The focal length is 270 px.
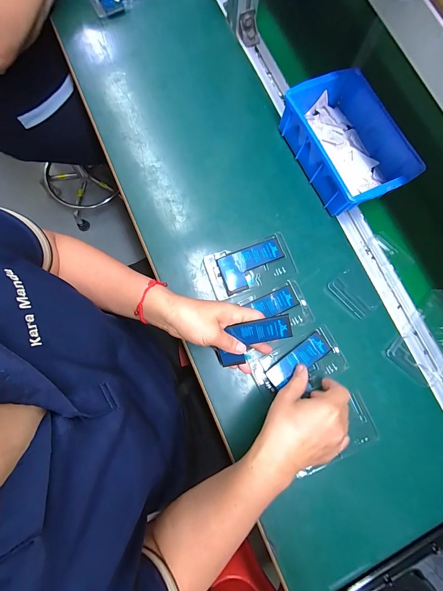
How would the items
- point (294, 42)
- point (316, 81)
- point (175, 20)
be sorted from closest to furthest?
point (316, 81) < point (175, 20) < point (294, 42)

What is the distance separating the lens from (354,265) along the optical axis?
417 millimetres

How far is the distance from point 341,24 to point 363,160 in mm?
413

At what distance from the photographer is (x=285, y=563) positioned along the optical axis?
1.180 ft

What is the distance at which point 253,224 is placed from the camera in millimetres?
429

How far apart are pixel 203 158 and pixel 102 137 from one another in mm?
167

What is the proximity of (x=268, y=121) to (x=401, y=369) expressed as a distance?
1.433ft

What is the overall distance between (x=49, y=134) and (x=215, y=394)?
0.689 metres

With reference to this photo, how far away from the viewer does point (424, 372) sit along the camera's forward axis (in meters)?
0.396

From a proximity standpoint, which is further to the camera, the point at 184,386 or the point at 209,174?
the point at 184,386

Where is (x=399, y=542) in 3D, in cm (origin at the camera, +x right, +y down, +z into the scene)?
(23.0, 31.9, 36.9)

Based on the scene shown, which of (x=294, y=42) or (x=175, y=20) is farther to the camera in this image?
(x=294, y=42)

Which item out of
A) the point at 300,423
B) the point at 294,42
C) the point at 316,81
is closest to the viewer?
the point at 300,423

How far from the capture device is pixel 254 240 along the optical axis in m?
0.420

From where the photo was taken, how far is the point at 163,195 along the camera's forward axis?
43.4 cm

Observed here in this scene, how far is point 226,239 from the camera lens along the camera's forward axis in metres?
0.420

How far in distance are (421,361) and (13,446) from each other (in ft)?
1.553

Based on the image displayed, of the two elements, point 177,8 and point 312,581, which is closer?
point 312,581

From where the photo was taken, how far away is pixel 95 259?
36.9 cm

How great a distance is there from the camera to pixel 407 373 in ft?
1.305

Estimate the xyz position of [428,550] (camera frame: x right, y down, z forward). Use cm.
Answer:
(26.1, 32.3, 36.2)

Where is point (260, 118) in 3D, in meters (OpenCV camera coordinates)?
(0.065, -0.296, 0.454)

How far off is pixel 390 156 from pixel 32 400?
0.545 metres
